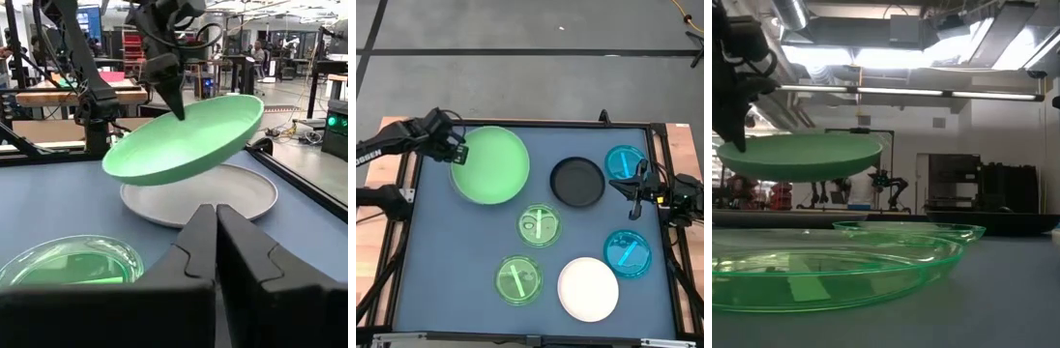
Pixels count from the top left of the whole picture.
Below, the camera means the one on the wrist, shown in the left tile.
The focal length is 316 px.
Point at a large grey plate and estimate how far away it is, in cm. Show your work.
Position in the image: (203, 196)
Endpoints: (125, 204), (277, 187)
Size in pixels = √((277 − 125)² + (204 − 187)²) = 153 px
True size ≈ 25.2 cm
Depth = focal length × true size ÷ size in pixels = 316 × 25.2 ÷ 153 = 52.0 cm
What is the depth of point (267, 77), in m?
5.22
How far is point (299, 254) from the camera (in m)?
0.38
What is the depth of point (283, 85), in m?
5.26
